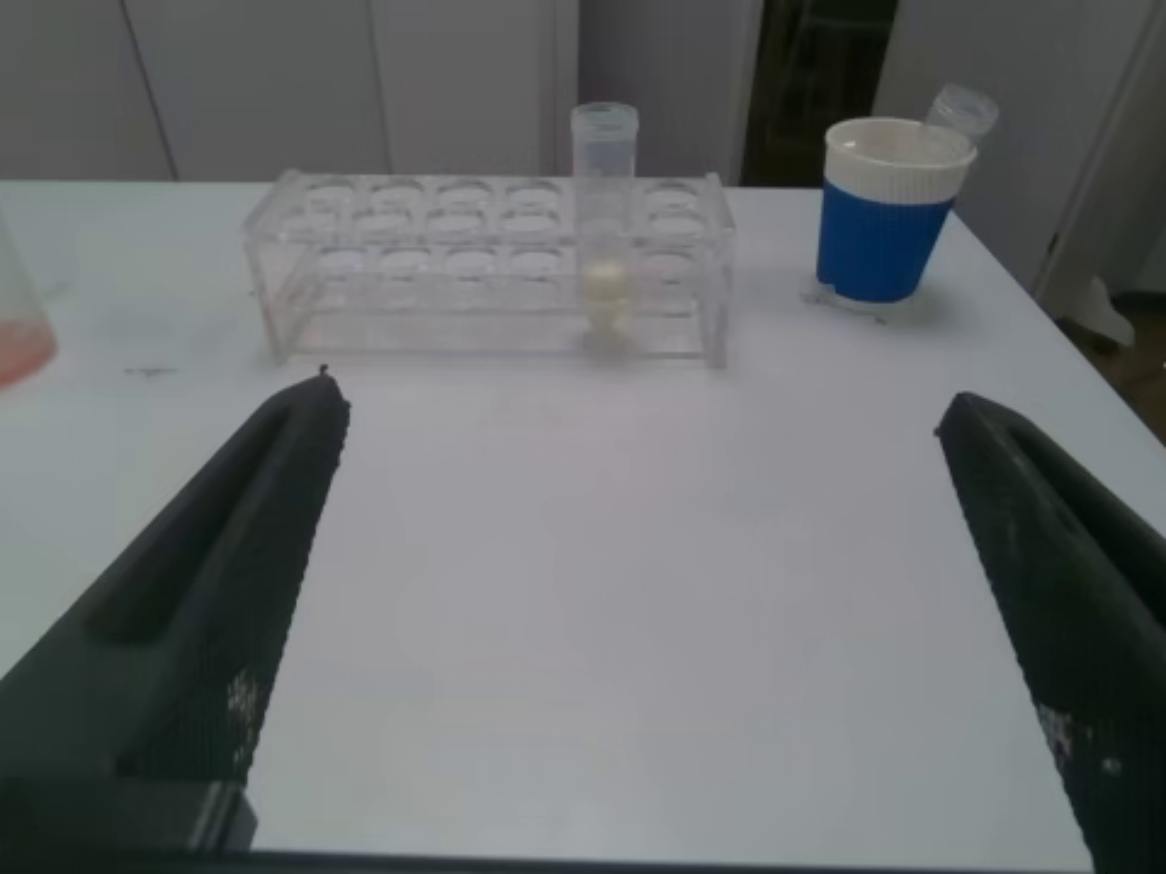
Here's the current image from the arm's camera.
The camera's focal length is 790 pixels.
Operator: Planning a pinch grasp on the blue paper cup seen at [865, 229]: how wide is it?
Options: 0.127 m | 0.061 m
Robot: 0.061 m
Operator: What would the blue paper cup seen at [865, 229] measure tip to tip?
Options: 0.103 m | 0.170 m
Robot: 0.103 m
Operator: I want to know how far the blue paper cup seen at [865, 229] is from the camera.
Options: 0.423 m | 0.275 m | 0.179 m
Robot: 0.423 m
